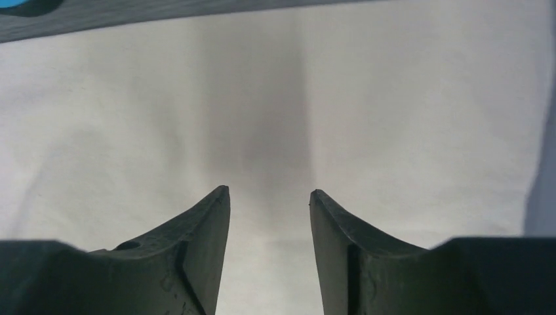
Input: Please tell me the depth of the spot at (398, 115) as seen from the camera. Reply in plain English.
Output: I'd estimate 0.161 m.
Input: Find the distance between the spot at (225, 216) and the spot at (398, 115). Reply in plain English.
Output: Around 0.110 m, point to point.
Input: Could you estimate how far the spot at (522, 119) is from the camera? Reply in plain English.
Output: 0.164 m, roughly.
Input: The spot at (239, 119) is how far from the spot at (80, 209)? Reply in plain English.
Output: Roughly 0.117 m in a straight line.
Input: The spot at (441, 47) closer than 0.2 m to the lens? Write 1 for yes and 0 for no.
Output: 1
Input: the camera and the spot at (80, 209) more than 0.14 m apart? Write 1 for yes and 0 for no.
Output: 1
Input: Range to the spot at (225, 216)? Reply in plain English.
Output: Somewhere near 0.139 m.
